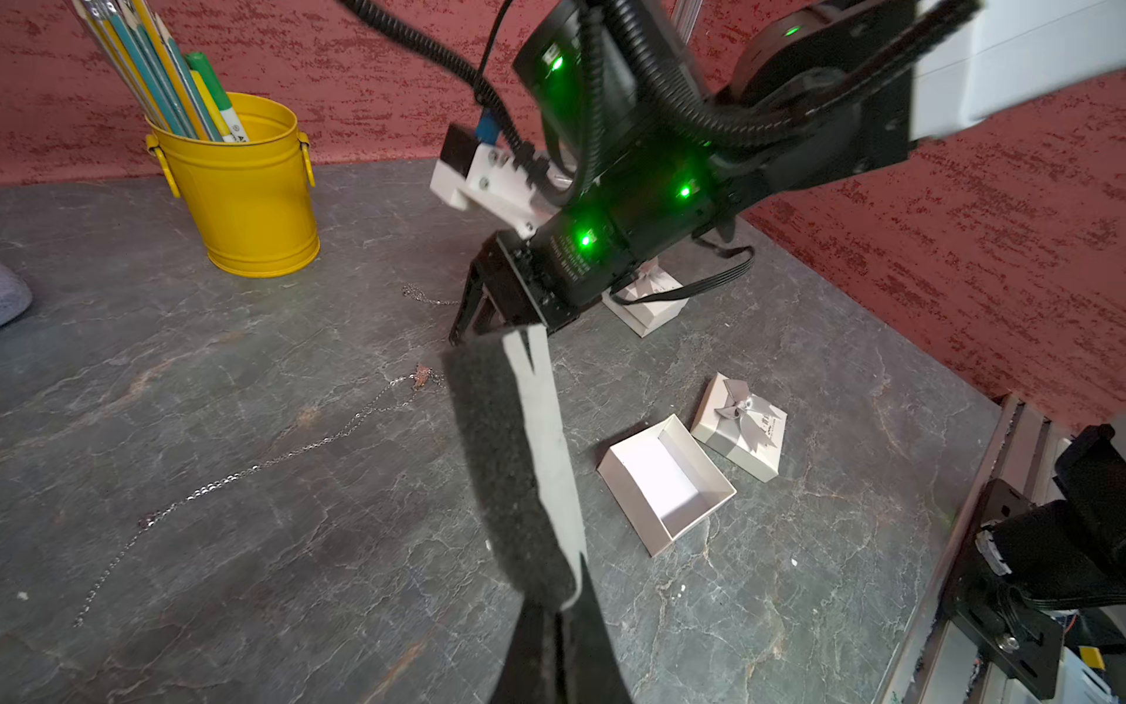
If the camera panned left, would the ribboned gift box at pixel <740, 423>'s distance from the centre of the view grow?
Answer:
Yes
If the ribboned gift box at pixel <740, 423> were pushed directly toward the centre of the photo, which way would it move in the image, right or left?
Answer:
Left
